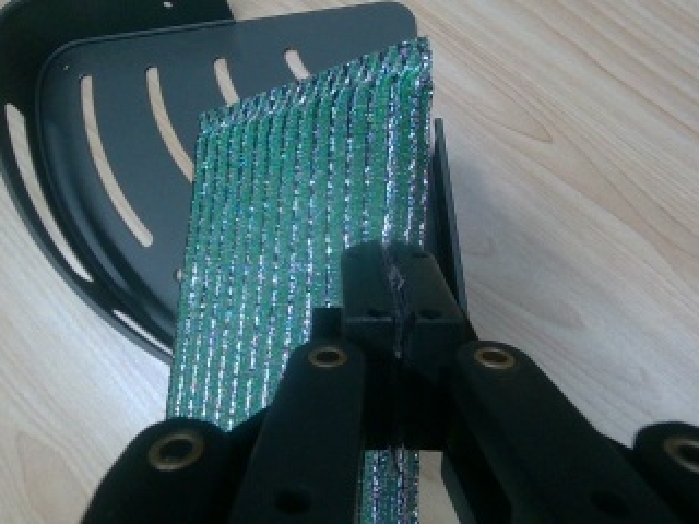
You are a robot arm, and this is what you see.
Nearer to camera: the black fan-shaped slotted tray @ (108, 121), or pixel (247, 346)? pixel (247, 346)
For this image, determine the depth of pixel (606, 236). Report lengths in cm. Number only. 22.3
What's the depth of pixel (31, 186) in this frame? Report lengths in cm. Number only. 25.8
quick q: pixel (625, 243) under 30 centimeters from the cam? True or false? true
